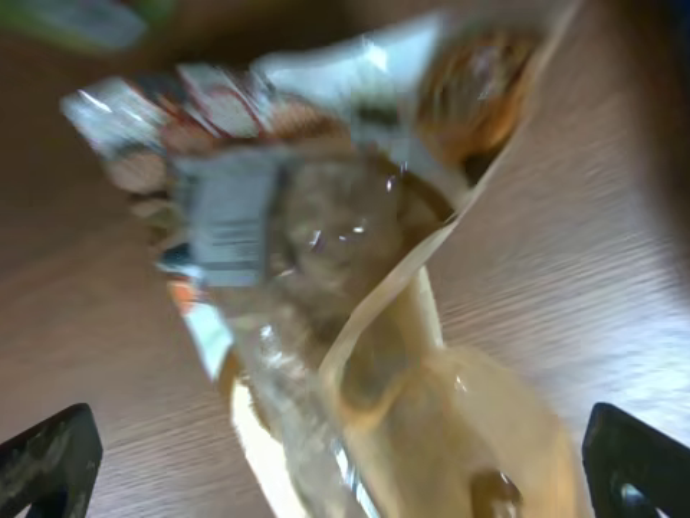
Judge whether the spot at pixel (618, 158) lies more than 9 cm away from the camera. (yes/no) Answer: Yes.
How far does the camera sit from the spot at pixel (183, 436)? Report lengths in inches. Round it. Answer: About 7 in.
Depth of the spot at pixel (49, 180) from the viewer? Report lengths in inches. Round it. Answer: About 7 in.
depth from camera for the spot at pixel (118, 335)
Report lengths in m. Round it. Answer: About 0.18 m.
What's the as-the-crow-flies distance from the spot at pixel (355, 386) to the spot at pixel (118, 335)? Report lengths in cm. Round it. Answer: About 10 cm.
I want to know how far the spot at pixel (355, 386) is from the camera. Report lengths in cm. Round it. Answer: About 14 cm.
